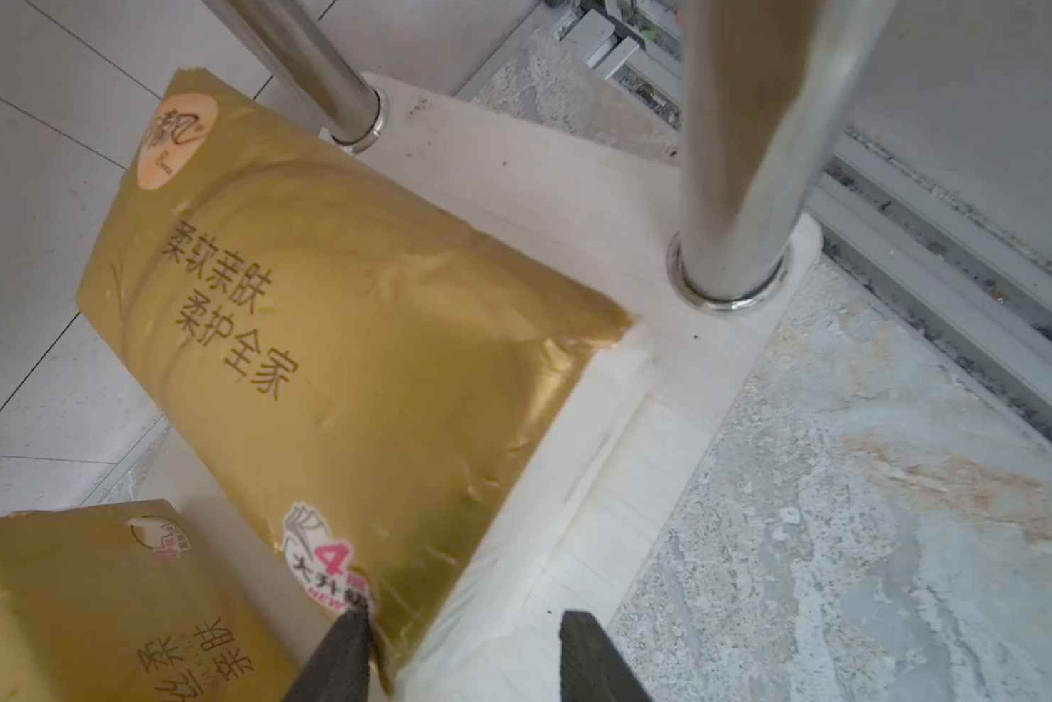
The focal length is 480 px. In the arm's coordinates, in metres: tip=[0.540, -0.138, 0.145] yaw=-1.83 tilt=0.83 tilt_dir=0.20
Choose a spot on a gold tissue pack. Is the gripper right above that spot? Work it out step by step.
Gold tissue pack: pixel (318, 351)
Where the gripper would land: (467, 629)
Error right in the picture ≈ -0.023 m
Error up in the picture ≈ 0.050 m
Picture right, in the arm's axes = (cos(yaw), sin(yaw)) = (cos(-1.83), sin(-1.83)) = (-0.256, -0.967)
Picture up, in the arm's axes = (-sin(yaw), cos(yaw)) = (0.967, -0.256)
Move = error right * picture right + error up * picture up = -0.023 * (-0.256, -0.967) + 0.050 * (0.967, -0.256) = (0.054, 0.009) m
Goal = tip + move = (0.540, -0.138) + (0.054, 0.009) = (0.594, -0.129) m
Distance to move = sqrt(0.054^2 + 0.009^2) = 0.055 m
Lined up (within 0.02 m)? 0.055 >= 0.02, so no
